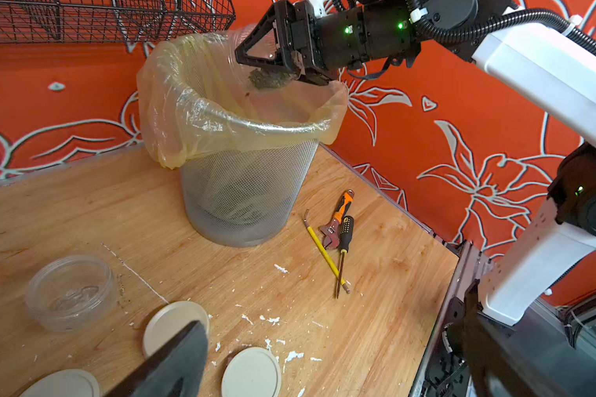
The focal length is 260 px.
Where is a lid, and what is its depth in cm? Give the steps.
Pixel: (252, 379)
Edge pixels: (224, 374), (278, 394)
Size in pixels = √((278 - 224)² + (394 - 374)²) = 58 px
Physical size ≈ 8.0 cm
Distance from the camera = focal length · physical size / size in pixels = 260 · 8.0 / 58 = 35.9 cm
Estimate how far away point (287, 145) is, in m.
0.362
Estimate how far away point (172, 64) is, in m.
0.356
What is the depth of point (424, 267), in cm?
64.2
